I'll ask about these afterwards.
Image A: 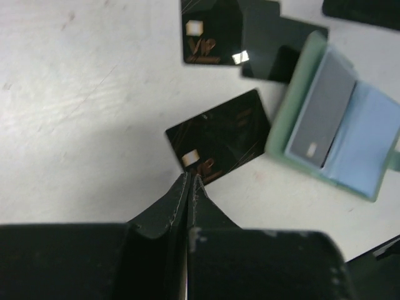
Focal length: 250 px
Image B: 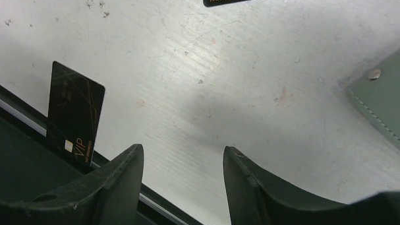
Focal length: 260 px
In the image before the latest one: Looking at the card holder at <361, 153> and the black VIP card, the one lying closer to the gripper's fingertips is the black VIP card.
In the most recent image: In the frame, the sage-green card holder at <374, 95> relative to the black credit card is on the right.
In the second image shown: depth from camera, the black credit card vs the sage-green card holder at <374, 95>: farther
